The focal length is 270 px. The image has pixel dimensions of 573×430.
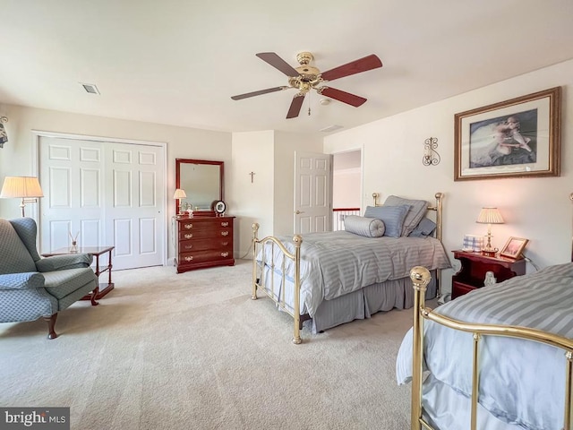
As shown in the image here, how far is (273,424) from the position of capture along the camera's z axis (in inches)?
57.9

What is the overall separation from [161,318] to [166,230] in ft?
8.01

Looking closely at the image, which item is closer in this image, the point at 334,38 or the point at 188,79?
the point at 334,38

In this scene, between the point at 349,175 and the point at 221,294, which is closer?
the point at 221,294

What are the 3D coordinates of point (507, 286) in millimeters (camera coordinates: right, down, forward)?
(1266, 408, 1562)

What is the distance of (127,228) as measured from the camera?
182 inches

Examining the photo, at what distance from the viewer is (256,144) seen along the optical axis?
17.2 feet

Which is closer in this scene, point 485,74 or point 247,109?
point 485,74

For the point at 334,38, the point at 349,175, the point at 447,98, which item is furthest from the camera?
the point at 349,175

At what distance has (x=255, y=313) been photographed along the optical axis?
288 centimetres

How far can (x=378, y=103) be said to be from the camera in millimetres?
3664

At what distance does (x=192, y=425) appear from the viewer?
4.76ft

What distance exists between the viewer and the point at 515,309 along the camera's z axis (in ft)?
3.95

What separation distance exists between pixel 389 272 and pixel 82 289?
10.2ft

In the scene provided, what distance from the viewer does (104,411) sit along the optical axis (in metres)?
1.54

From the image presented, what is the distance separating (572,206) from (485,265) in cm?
92

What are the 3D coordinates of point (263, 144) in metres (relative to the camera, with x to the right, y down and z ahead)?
(-0.44, -1.34, 5.20)

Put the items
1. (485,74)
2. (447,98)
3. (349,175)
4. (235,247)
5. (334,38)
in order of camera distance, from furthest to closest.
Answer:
(349,175)
(235,247)
(447,98)
(485,74)
(334,38)

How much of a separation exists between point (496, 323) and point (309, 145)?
4.82 metres

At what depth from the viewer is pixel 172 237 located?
4.88m

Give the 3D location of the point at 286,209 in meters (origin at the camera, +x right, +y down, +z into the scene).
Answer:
(0.01, -0.11, 5.27)

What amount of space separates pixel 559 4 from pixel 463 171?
70.0 inches

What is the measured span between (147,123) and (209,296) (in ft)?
10.5
